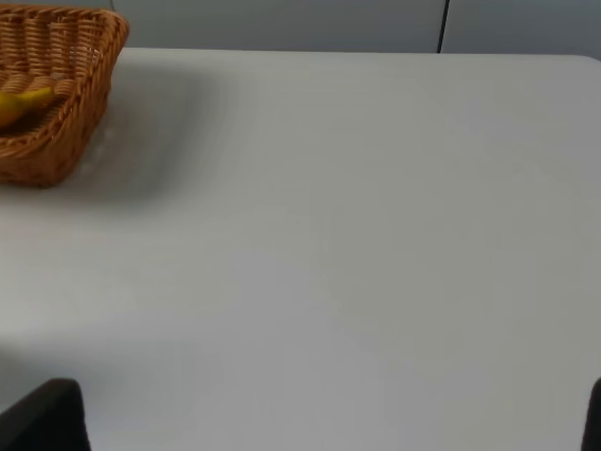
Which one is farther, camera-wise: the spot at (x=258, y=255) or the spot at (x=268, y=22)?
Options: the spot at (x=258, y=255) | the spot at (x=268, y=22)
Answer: the spot at (x=268, y=22)
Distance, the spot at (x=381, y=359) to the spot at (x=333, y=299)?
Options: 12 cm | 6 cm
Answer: 6 cm
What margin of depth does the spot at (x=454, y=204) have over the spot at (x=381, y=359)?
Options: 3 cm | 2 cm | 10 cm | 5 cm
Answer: 10 cm
